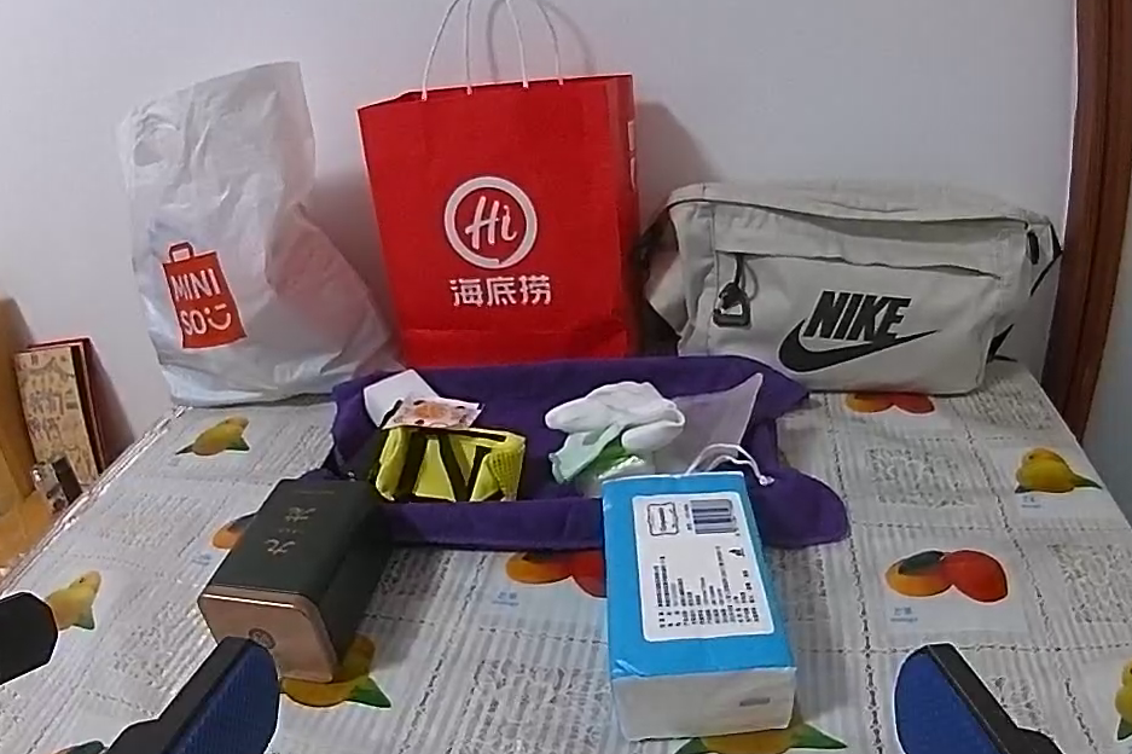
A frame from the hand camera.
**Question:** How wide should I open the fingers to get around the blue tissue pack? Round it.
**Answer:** 9 cm

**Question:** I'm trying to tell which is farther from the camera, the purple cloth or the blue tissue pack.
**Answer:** the purple cloth

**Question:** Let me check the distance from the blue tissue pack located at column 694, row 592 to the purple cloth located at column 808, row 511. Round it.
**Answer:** 15 cm

